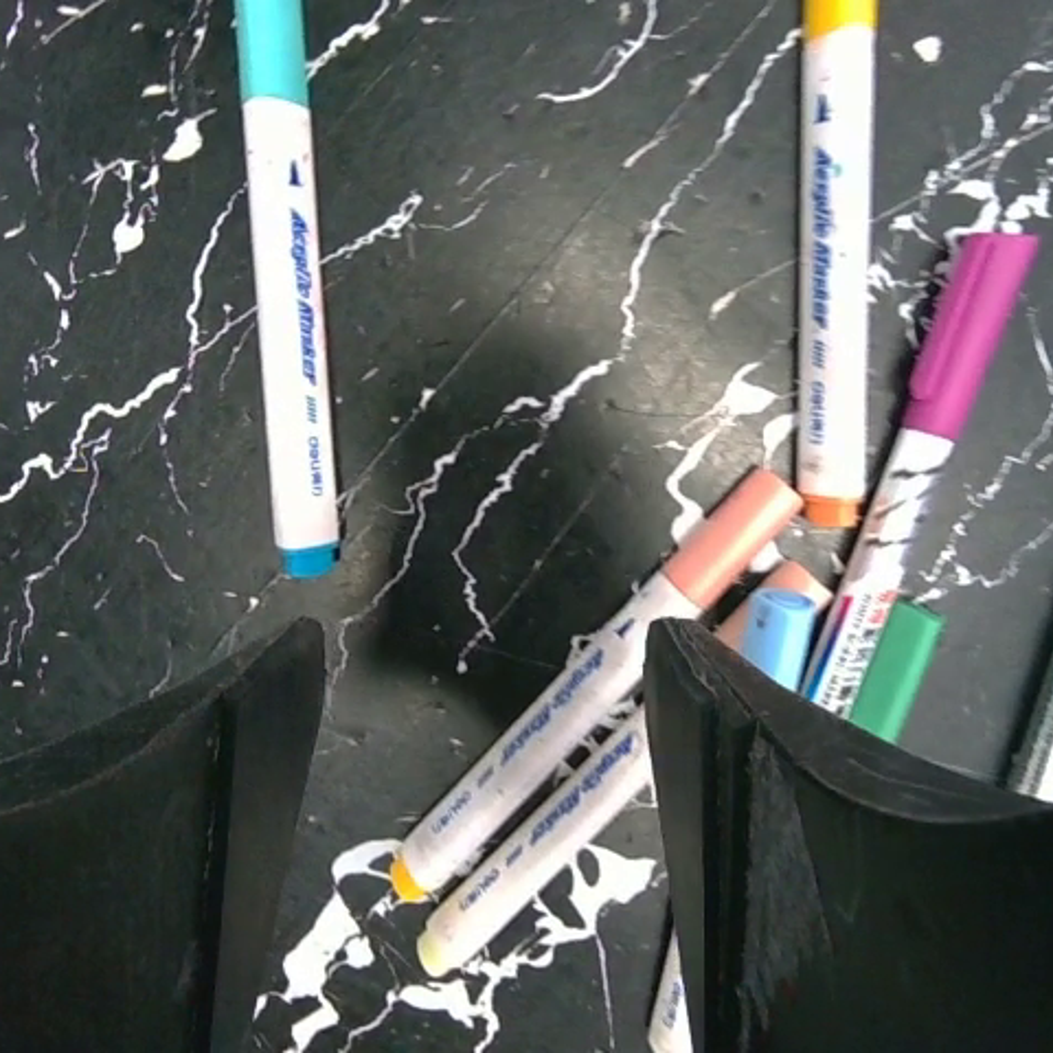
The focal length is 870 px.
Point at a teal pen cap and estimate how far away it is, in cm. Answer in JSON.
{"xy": [779, 615], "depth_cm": 16.3}
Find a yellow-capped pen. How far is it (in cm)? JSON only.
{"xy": [839, 53], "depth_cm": 15.6}
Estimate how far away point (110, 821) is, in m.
0.069
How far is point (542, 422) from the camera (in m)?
0.180
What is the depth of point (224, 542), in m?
0.187
